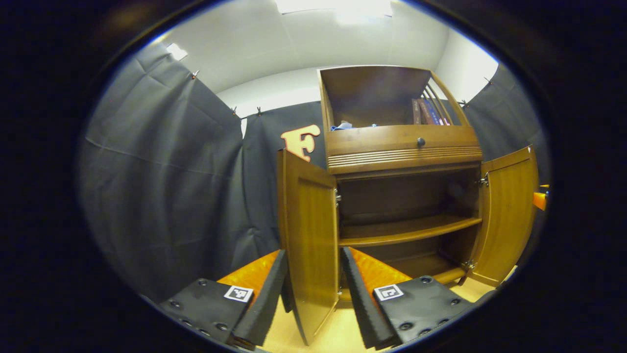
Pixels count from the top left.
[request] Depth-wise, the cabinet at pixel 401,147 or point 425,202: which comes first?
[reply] The cabinet at pixel 401,147, I think.
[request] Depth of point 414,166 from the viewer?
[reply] Maybe 36.1 centimeters.
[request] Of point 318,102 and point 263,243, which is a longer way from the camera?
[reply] Point 318,102 sits farther back.
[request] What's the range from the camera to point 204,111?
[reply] The camera is 66.6 centimeters from point 204,111.
